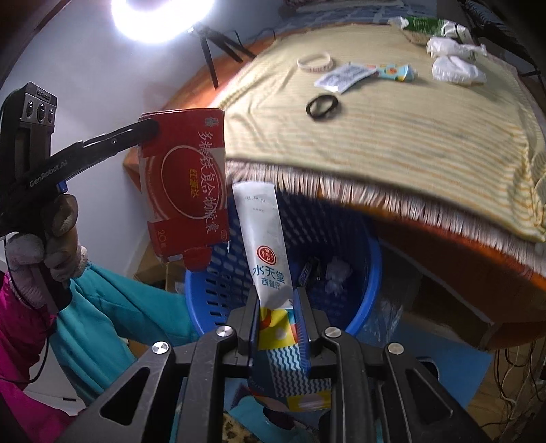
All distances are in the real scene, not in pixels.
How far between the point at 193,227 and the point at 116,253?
0.836 m

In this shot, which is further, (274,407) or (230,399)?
(230,399)

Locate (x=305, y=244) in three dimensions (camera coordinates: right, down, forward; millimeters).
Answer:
(65, 16, 436)

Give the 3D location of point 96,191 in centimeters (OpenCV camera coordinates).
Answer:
(-70.3, -18.3, 59.2)

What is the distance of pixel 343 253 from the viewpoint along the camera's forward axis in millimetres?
391

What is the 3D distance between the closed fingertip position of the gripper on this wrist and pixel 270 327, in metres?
0.027

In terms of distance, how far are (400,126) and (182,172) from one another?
211 mm

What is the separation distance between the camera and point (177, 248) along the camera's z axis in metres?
0.187

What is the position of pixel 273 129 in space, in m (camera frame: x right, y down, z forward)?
(-0.001, -0.131, 0.231)

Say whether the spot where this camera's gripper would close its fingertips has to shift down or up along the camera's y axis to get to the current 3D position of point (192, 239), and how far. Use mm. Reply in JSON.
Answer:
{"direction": "up", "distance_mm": 35}

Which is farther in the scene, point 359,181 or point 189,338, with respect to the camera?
point 189,338

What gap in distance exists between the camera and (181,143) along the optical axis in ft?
0.495

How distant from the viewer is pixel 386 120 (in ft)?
0.553

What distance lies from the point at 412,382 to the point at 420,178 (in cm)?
15.1

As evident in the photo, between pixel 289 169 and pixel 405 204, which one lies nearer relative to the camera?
pixel 405 204

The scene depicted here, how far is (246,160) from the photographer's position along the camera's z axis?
232 mm

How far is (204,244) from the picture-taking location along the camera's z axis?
0.199m

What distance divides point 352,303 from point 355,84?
0.367m

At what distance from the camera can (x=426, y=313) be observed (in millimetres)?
321

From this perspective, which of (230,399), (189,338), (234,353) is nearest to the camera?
(234,353)

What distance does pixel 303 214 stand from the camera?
0.346m

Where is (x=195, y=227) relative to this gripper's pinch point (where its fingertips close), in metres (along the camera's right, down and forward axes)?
(-0.075, -0.046, 0.057)

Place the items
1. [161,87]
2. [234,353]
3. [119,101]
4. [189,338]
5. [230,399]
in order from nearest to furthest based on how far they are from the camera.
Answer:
[234,353]
[189,338]
[230,399]
[119,101]
[161,87]

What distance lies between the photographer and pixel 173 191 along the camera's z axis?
162 millimetres

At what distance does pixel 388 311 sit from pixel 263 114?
0.414m

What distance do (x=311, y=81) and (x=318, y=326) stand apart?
311mm

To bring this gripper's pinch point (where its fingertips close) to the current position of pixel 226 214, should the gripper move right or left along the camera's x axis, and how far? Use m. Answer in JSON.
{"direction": "left", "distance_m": 0.047}
